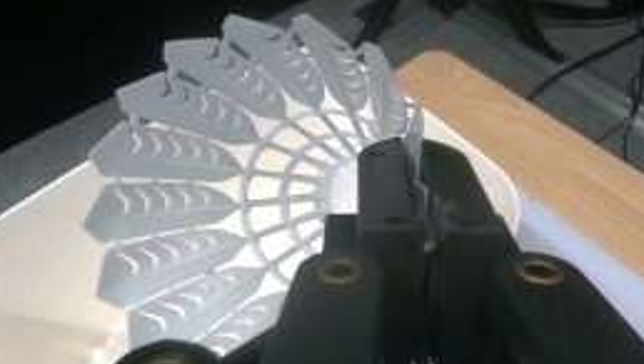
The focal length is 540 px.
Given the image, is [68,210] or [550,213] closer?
[68,210]

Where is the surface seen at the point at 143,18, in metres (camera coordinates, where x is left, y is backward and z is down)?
(0.400, -1.230, -0.370)

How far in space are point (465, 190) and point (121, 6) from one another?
1.241m

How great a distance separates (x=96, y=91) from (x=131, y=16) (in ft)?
0.671

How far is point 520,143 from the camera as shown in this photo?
47.6 centimetres

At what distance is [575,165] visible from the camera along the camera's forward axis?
17.81 inches

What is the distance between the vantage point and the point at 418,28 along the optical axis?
1522 millimetres

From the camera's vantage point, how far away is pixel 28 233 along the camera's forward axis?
29.6cm

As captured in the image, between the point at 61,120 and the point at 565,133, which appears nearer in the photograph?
the point at 565,133

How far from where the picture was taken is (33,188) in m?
1.344

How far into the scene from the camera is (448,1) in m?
1.513

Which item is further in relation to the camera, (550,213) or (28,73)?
(28,73)

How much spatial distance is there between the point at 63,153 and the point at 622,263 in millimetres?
1323

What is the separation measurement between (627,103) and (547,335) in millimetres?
1402

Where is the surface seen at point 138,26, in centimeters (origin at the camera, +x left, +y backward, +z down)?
(41.3, -123.6, -35.4)

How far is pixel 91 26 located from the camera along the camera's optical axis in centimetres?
117.5

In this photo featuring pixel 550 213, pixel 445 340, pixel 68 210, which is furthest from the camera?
pixel 550 213

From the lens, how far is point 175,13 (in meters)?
1.263

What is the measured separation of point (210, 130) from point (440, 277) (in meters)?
0.108

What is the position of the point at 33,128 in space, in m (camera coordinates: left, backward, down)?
(0.656, -1.270, -0.124)

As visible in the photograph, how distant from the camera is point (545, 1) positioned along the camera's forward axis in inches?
55.83

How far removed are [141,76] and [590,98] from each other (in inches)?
43.12

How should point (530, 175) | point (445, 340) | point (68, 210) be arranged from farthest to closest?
1. point (530, 175)
2. point (68, 210)
3. point (445, 340)
